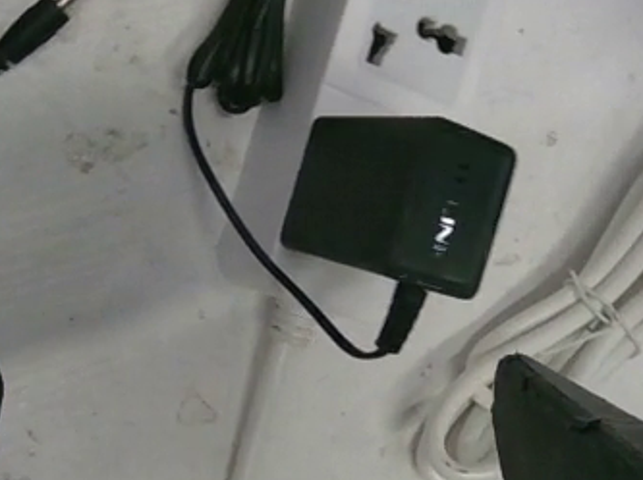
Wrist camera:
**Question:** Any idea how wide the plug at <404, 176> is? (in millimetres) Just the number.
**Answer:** 33

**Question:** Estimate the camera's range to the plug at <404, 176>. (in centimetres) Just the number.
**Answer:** 17.3

